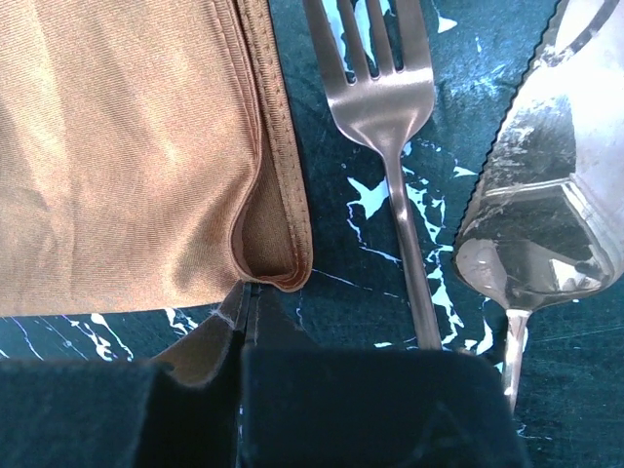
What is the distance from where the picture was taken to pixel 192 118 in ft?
0.406

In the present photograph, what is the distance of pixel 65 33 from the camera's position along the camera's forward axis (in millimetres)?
116

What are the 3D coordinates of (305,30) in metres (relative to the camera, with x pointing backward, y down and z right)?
(-0.107, -0.051, -0.002)

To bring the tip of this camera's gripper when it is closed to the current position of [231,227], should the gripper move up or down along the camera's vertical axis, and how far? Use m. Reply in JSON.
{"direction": "up", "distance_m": 0.021}

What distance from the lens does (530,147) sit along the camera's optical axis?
0.376 ft

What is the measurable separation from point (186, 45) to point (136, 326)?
12.2 centimetres

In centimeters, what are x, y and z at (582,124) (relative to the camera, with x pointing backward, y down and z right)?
(-11.0, -2.7, 6.6)

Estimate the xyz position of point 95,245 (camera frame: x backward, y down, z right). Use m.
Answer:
(-0.156, 0.004, -0.084)

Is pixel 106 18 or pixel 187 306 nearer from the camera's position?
pixel 106 18

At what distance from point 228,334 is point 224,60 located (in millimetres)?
73

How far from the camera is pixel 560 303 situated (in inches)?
5.51

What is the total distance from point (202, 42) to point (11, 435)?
0.107 meters

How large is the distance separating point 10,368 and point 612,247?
0.473ft

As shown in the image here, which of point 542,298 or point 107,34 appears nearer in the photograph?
point 107,34

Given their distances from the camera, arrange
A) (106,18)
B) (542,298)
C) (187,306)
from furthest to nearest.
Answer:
(187,306), (542,298), (106,18)

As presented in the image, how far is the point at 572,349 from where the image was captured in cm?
15.0

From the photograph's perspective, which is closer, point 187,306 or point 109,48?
point 109,48

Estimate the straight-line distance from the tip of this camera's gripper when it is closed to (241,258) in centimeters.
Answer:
1.1

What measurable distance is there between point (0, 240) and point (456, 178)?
176mm

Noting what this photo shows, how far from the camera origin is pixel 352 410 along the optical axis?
0.031 meters

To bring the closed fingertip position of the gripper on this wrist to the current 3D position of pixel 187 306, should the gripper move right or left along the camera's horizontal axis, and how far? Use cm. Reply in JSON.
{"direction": "left", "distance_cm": 2.8}

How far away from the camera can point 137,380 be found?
0.105ft

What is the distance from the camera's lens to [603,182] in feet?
0.383

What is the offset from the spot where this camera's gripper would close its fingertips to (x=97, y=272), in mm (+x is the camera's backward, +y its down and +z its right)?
(-16, -4, -66)

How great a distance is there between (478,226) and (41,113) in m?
0.143

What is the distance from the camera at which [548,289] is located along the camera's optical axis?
137 millimetres

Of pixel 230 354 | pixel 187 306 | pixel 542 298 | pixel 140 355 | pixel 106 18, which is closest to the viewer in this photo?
pixel 230 354
